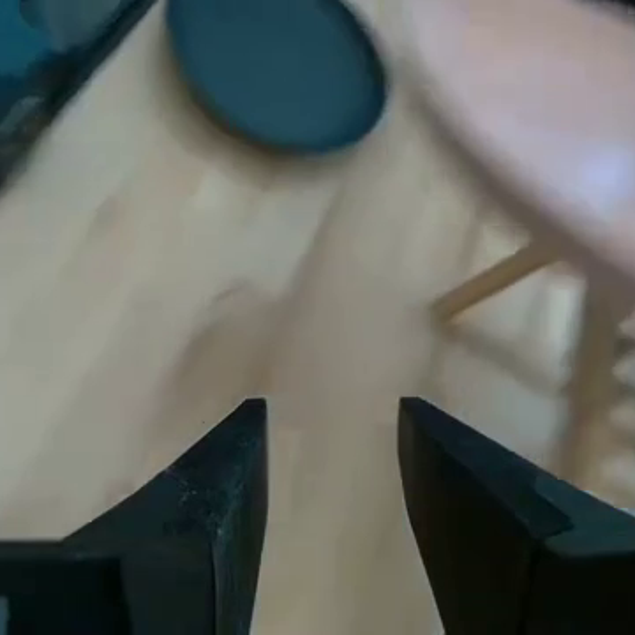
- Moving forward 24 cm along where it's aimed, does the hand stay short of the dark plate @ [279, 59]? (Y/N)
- Y
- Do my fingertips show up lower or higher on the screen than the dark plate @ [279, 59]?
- lower
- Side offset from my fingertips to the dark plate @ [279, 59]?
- left: 1.5 cm
